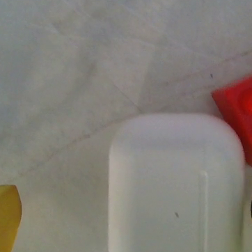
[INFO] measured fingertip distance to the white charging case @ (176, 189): 17 millimetres
